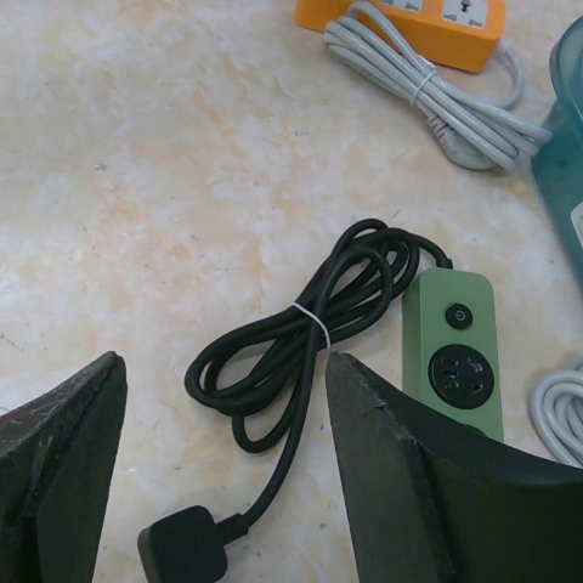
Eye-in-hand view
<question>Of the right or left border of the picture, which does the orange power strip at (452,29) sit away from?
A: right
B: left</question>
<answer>B</answer>
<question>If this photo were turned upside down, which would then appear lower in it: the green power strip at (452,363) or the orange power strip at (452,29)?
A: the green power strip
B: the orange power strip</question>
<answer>B</answer>
